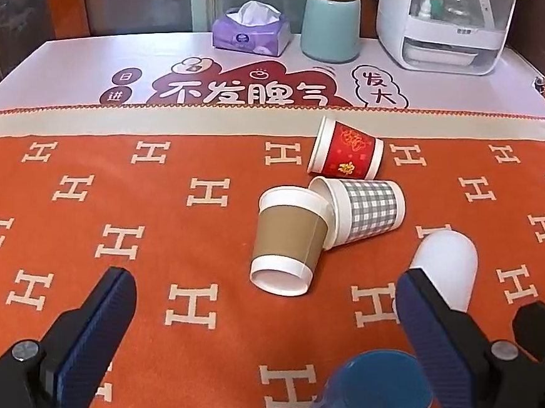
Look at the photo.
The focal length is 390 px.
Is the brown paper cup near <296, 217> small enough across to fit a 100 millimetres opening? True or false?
True
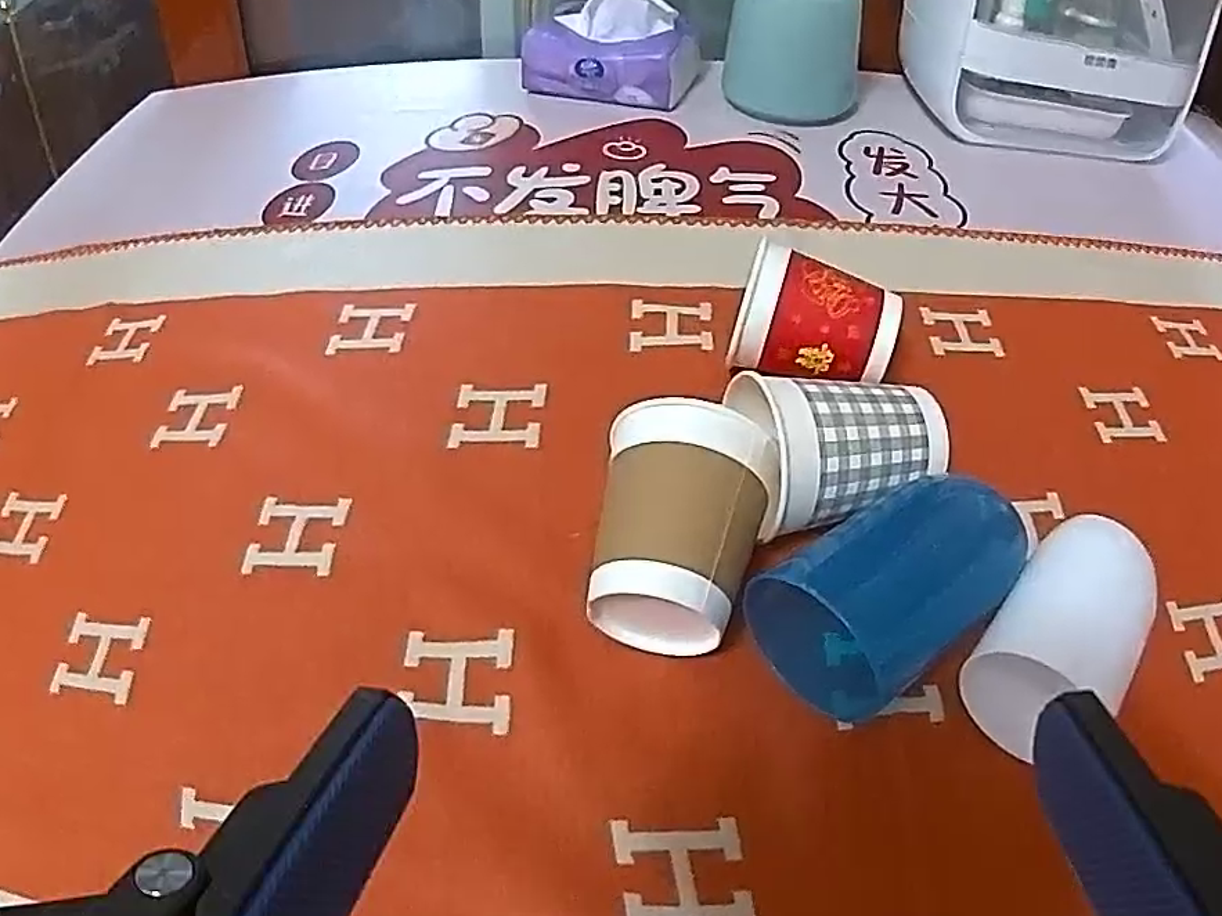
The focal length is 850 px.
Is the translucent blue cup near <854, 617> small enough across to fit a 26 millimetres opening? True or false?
False
